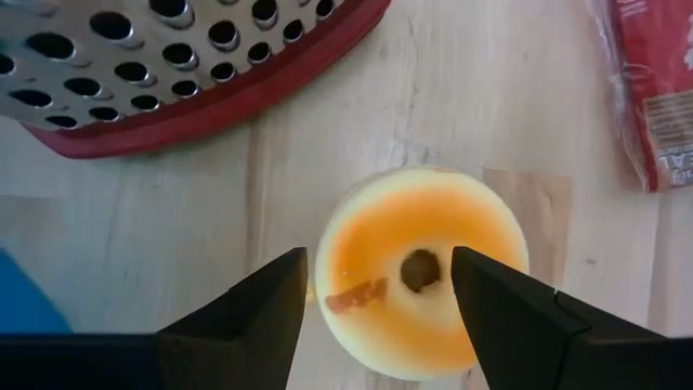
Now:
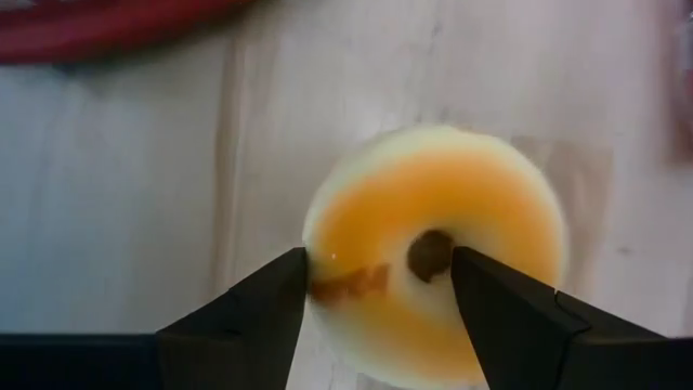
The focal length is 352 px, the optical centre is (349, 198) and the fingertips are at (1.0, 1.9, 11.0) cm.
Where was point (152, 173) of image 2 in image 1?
[195, 221]
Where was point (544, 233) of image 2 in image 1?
[508, 247]
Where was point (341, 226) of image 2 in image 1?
[347, 249]
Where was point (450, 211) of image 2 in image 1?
[433, 233]
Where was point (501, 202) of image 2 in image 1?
[470, 226]
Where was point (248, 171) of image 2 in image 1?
[270, 214]
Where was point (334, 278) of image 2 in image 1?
[344, 291]
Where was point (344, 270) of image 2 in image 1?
[353, 283]
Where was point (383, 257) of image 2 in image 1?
[382, 272]
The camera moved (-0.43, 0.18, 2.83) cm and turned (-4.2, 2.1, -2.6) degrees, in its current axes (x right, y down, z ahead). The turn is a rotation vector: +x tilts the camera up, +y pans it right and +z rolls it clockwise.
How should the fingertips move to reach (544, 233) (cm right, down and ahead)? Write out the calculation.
Match in image 1: (508, 247)
Lens distortion: small
Corrected for the turn = (508, 247) rotated by (4.2, -2.1, 2.6) degrees = (490, 227)
Disparity in x = 490 - 544 = -54 px
Pixels from centre = 490 - 349 = 141 px
Depth = (focal length * move right - pixels from centre * move ahead) / disparity = (352 * (-0.43) - 141 * 2.83) / (-54) = (-151.36 - 399.03) / (-54) = -550.39 / (-54) = 10.2 cm
Right of the camera = (x - centre x) * depth / focal length = (544 - 349) * 10.2 / 352 = 5.7 cm
Down from the camera = (y - centre y) * depth / focal length = (233 - 198) * 10.2 / 352 = 1.0 cm
Offset = (right, down, depth) - fingertips = (5.7, 1.0, 10.2) - (1.0, 1.9, 11.0) = (4.7, -0.9, -0.8) cm
Is that point where the fingertips would close? maybe
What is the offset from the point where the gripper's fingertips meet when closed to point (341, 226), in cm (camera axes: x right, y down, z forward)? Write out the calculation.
Match in image 1: (347, 249)
Lens distortion: small
Corrected for the turn = (347, 249) rotated by (4.2, -2.1, 2.6) degrees = (332, 222)
Disparity in x = 332 - 341 = -9 px, too small to triangulate
Estimated depth ≈ 9.4 cm
Right of the camera = (x - centre x) * depth / focal length = (341 - 349) * 9.4 / 352 = -0.2 cm
Down from the camera = (y - centre y) * depth / focal length = (226 - 198) * 9.4 / 352 = 0.7 cm
Offset = (right, down, depth) - fingertips = (-0.2, 0.7, 9.4) - (1.0, 1.9, 11.0) = (-1.2, -1.2, -1.6) cm
Is that point where the fingertips would close? maybe
